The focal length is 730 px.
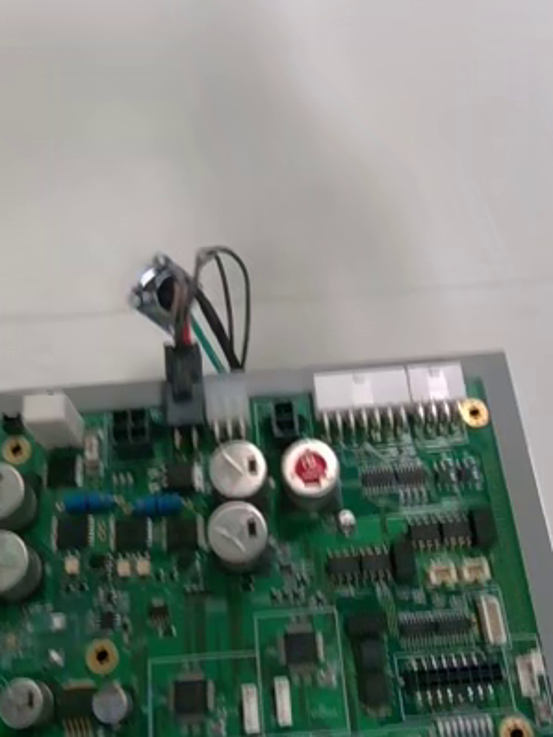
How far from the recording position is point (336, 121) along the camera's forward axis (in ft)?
1.690

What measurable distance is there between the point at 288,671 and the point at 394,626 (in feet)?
0.113

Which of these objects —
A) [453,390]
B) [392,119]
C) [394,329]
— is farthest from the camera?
[392,119]

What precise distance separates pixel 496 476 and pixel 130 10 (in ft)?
1.625

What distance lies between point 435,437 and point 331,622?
0.231ft

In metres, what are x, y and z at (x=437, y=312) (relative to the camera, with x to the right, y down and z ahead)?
(0.096, -0.033, 0.443)

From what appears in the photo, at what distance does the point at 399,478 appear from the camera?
0.239 m

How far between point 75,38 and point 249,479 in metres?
0.466

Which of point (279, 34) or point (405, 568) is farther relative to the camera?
point (279, 34)

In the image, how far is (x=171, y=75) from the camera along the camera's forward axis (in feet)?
1.769

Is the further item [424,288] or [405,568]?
[424,288]

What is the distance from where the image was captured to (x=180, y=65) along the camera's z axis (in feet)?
1.782

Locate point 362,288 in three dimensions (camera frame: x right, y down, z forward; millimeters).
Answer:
(52, -49, 451)

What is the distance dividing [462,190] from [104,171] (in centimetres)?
24.0

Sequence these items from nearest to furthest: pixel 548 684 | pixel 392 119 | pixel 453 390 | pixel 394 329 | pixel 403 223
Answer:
pixel 548 684 < pixel 453 390 < pixel 394 329 < pixel 403 223 < pixel 392 119

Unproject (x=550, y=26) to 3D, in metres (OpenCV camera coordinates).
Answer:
(0.203, -0.254, 0.556)

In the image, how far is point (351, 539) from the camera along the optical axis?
23.0 centimetres

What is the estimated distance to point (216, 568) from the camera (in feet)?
0.745

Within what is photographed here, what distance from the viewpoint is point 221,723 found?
0.207 meters

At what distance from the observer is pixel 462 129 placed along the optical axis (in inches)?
20.12

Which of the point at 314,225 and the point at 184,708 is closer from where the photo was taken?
the point at 184,708

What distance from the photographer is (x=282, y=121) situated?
516mm

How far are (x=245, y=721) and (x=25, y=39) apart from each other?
53.4 centimetres
